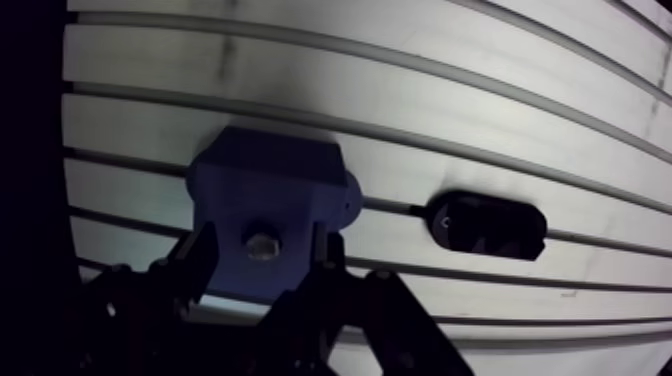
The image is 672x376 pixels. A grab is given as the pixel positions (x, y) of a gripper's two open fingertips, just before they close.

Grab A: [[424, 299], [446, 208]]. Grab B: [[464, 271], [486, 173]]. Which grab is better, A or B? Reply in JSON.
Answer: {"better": "B", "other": "slips"}

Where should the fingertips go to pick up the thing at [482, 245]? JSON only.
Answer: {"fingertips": [[466, 260], [487, 188]]}

